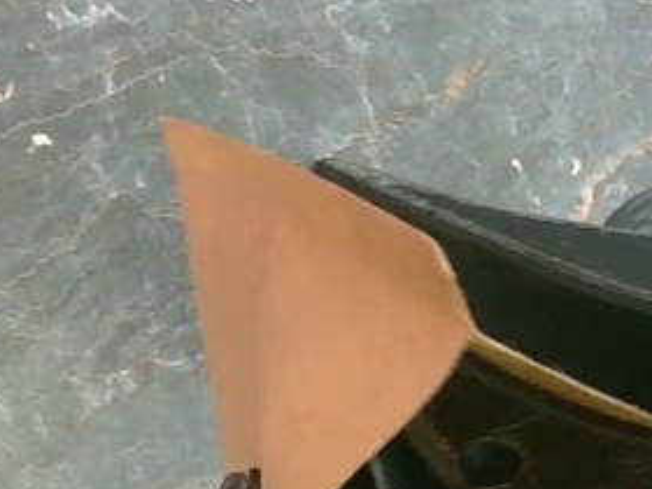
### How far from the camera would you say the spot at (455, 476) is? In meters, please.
0.131 meters

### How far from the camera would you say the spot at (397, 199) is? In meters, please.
0.174 meters

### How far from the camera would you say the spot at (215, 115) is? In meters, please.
0.460 meters

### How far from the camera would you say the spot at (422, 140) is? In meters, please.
0.529 meters

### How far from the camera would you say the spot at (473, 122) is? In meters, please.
0.550 meters

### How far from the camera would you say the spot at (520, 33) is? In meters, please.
0.575 meters

